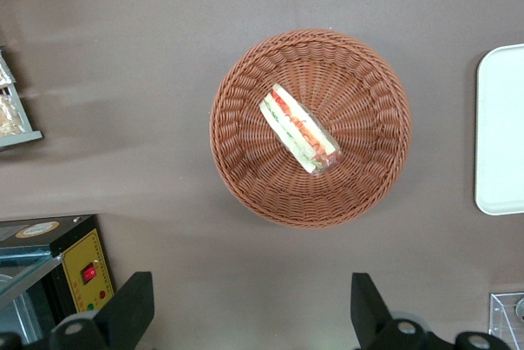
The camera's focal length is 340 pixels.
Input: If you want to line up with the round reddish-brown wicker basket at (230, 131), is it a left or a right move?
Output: left
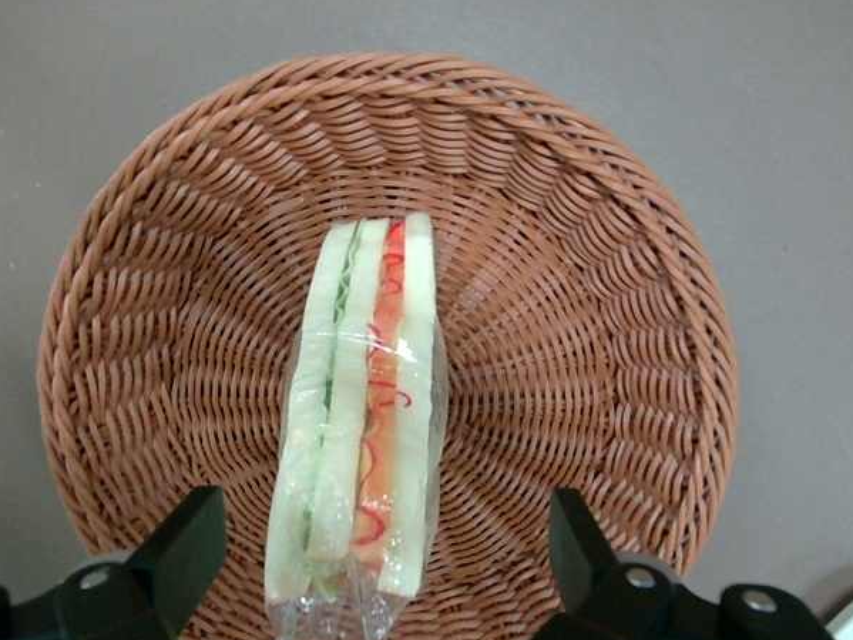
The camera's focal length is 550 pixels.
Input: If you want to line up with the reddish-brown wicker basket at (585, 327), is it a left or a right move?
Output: right
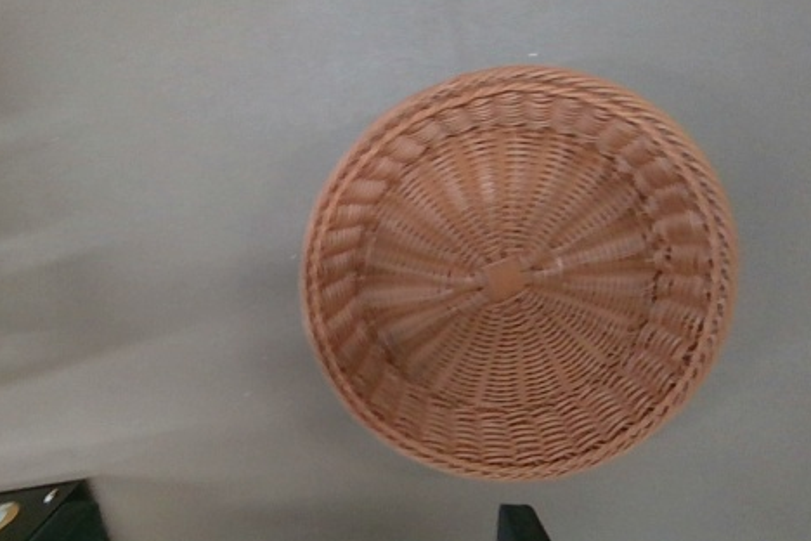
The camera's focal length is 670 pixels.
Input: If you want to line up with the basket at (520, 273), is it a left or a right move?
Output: right
